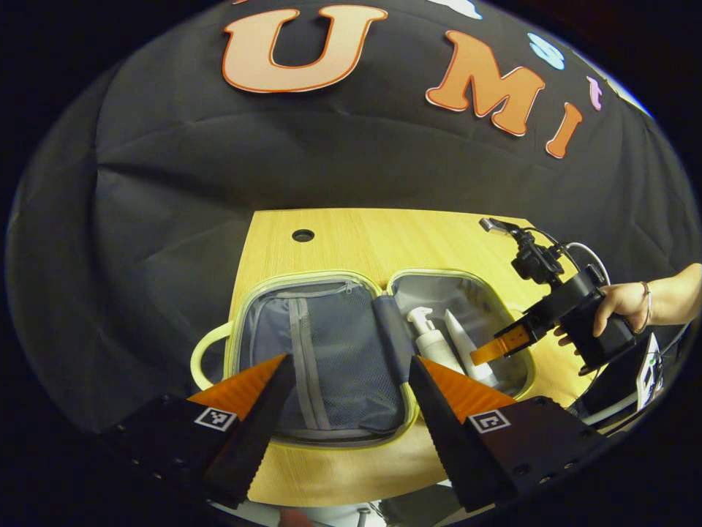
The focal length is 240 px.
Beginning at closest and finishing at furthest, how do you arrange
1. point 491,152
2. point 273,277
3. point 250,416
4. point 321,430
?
1. point 250,416
2. point 321,430
3. point 273,277
4. point 491,152

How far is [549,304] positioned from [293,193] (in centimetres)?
61.7

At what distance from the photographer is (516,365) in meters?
0.27

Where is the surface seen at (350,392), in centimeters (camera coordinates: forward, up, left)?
(26.2, -19.0, 0.1)

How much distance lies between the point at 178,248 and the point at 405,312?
2.074 ft

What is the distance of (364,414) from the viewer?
236mm

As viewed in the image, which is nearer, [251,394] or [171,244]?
[251,394]

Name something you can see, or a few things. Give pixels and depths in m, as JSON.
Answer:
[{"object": "bottle", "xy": [431, 344], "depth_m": 0.331}]

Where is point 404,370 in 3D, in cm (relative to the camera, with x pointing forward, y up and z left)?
(26.7, -15.6, -6.8)

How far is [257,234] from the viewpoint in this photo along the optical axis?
1.898 ft

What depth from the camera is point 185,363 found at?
69.8 cm

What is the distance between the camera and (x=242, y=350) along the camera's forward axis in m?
0.29

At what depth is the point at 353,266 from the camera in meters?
0.53

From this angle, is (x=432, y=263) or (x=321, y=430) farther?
(x=432, y=263)

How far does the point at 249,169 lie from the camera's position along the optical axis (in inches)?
19.43

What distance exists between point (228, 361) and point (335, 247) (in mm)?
390

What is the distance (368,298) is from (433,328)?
127mm

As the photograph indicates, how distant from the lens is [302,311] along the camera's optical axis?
1.219 ft
